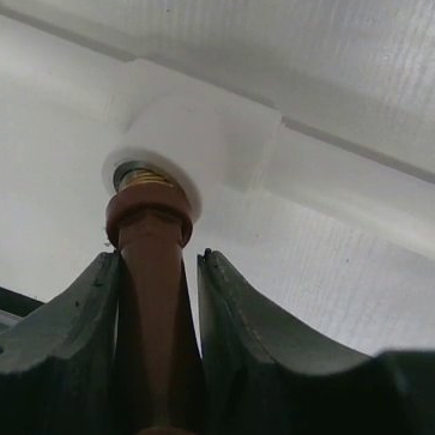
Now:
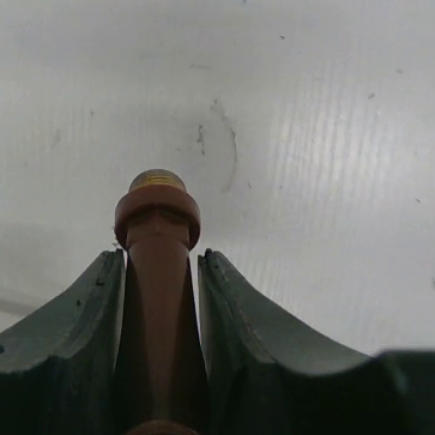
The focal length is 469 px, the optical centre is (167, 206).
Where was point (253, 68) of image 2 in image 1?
out of view
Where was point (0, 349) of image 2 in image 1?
on the gripper
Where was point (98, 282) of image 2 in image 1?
on the gripper
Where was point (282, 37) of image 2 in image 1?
out of view
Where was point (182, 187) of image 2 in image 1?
moved
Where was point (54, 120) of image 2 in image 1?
out of view
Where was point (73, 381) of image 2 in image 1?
on the gripper
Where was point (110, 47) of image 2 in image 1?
out of view
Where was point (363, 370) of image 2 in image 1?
on the gripper
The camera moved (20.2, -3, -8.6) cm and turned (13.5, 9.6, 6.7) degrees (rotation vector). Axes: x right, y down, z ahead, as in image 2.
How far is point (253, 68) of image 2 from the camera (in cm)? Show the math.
In image 1: out of view, so can't triangulate
Depth ≈ 23.0 cm
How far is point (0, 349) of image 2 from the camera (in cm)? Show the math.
In image 1: it moves with the camera, so can't triangulate
Depth ≈ 7.2 cm
